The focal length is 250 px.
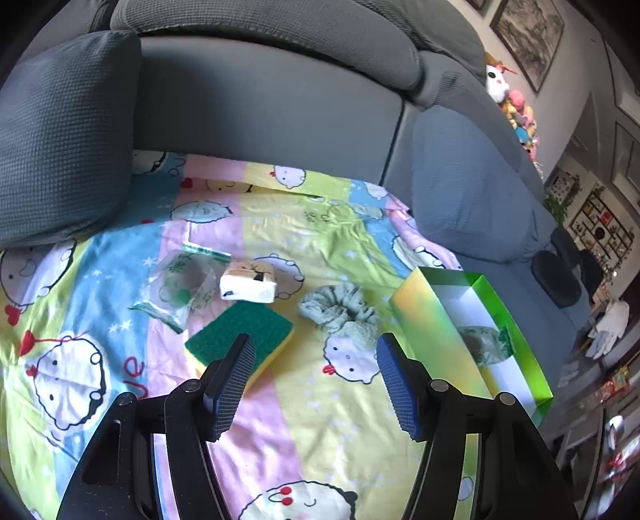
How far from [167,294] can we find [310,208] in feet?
1.054

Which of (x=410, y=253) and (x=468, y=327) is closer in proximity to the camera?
(x=468, y=327)

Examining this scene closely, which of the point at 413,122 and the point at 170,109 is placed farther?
the point at 413,122

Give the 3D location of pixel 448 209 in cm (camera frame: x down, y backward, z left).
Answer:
(-13.9, -47.3, -28.5)

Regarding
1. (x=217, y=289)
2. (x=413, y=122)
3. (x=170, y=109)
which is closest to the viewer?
(x=217, y=289)

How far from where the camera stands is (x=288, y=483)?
143 mm

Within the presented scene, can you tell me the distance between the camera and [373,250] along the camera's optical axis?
16.69 inches

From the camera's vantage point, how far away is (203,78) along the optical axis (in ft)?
1.031

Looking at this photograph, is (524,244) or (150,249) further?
(524,244)

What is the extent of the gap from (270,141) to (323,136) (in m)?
0.118

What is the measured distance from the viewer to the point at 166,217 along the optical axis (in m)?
0.325

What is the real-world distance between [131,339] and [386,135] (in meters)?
0.642

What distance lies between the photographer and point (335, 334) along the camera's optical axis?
25.5 centimetres

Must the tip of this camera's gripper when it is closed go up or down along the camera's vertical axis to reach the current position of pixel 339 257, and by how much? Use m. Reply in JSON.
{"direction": "up", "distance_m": 0.059}

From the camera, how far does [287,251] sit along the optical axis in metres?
0.345

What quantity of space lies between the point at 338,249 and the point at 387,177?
34.5cm

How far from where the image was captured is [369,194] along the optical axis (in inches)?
22.35

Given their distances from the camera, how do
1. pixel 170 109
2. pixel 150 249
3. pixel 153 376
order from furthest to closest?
pixel 170 109 → pixel 150 249 → pixel 153 376

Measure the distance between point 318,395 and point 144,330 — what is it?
183mm

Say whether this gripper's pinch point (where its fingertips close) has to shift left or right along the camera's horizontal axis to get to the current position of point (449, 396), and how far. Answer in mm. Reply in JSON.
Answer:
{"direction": "right", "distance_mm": 45}

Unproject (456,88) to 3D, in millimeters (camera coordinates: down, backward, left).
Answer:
(-493, -440, -370)

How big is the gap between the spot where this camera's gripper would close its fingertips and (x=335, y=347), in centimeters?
13.5

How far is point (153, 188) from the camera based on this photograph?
36.3cm

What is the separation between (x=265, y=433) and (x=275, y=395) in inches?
1.48

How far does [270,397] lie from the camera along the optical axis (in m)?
0.197

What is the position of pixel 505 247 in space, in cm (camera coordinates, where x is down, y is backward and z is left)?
(-8.8, -65.3, -63.6)

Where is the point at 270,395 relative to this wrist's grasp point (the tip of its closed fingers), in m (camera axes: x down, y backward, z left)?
(0.074, -0.068, 0.042)
